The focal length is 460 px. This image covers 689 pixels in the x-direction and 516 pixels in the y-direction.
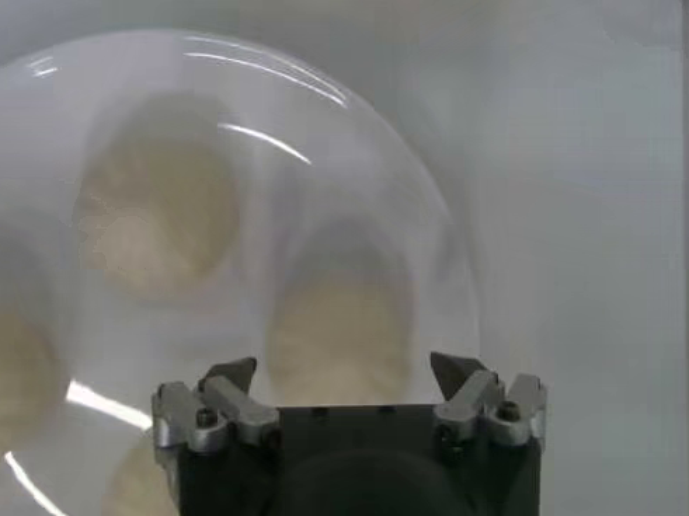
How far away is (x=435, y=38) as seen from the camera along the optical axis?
0.297 metres

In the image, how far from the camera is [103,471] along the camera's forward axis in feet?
0.787

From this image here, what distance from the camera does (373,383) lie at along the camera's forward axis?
266 mm

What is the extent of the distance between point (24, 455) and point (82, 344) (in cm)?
6.3

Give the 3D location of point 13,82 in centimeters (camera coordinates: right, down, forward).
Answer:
(-16.4, -8.7, 22.4)

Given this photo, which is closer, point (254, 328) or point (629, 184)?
point (254, 328)

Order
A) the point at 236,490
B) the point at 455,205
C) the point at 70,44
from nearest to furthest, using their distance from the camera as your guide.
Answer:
the point at 236,490 → the point at 70,44 → the point at 455,205

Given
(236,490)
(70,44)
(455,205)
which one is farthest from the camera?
(455,205)

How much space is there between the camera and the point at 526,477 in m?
0.136

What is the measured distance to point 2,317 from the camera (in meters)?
0.232

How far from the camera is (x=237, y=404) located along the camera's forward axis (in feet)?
0.510

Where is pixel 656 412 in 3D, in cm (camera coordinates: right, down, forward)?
(21.0, 10.5, 31.2)

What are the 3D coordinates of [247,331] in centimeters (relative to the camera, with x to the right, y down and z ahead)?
(-5.5, 4.2, 25.9)

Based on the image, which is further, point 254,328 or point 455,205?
point 455,205

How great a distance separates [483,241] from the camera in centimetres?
29.4

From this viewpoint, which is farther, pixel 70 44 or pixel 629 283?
pixel 629 283

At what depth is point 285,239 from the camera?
0.868 feet

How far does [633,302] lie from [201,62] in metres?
0.310

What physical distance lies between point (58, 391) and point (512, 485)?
0.226 metres

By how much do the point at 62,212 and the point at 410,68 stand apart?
0.721 feet

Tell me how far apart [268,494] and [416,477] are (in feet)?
0.132

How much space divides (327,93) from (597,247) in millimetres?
203

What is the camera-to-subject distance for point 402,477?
12.4cm
